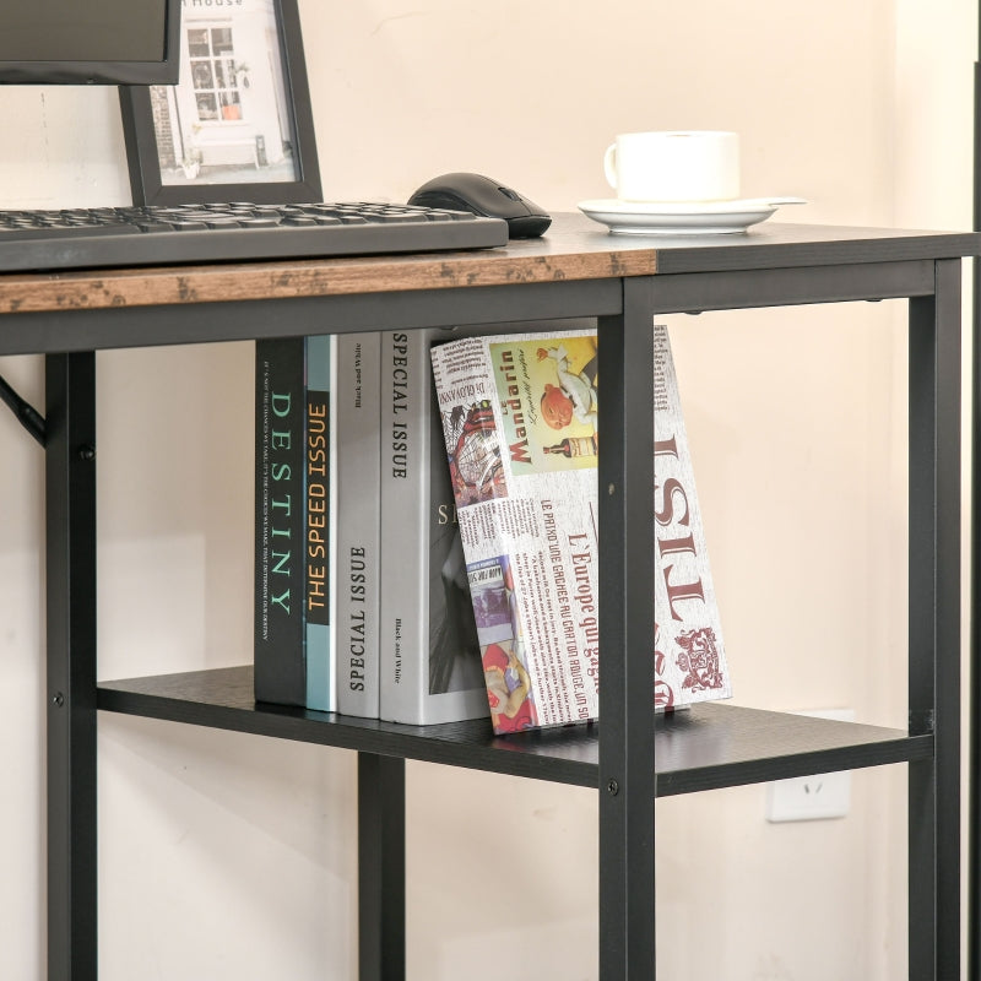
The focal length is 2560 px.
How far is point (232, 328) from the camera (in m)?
1.539
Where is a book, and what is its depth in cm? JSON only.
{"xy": [557, 529], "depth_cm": 188.0}
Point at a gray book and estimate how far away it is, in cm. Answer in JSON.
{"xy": [357, 519], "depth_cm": 192.9}
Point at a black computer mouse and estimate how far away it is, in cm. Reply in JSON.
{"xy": [483, 201], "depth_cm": 178.7}
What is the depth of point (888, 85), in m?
2.459
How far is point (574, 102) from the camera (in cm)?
230.8
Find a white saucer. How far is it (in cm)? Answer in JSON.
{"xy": [682, 215], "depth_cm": 177.9}
